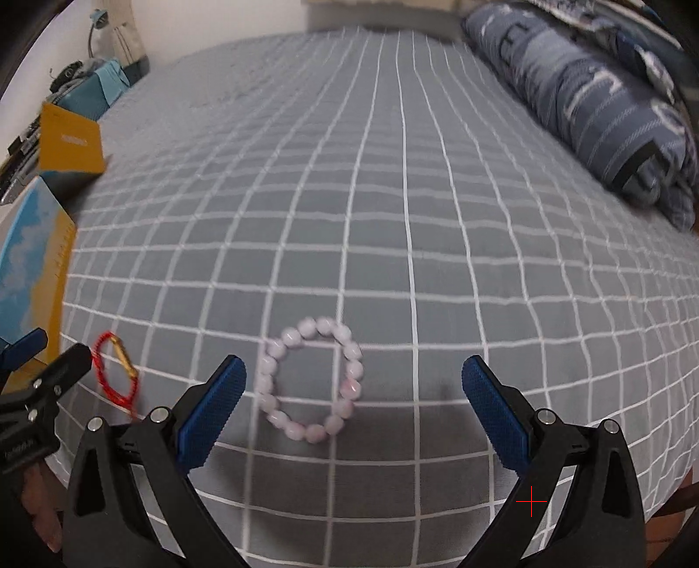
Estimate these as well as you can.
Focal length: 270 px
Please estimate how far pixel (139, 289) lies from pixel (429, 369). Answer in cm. 24.5
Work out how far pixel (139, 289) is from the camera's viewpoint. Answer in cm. 18.1
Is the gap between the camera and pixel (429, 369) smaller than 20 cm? yep
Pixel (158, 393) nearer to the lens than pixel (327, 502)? nope
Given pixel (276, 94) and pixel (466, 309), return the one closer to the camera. pixel (466, 309)
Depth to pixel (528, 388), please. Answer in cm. 14.8
